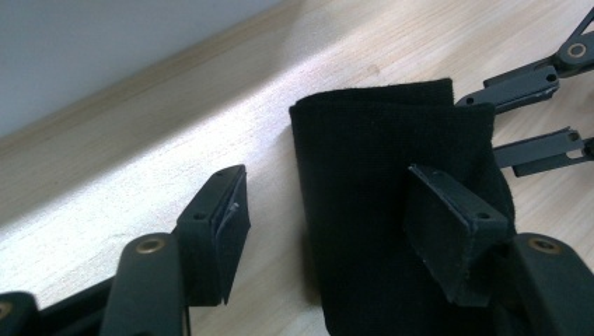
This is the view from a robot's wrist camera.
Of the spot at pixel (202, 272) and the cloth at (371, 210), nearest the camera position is the spot at pixel (202, 272).
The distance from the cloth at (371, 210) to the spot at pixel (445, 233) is 24 mm.
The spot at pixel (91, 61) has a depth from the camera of 91 mm.
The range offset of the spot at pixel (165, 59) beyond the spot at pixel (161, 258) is 58 mm.
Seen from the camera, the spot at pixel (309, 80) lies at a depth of 134 mm.
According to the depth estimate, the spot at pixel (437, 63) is 153 mm from the camera.
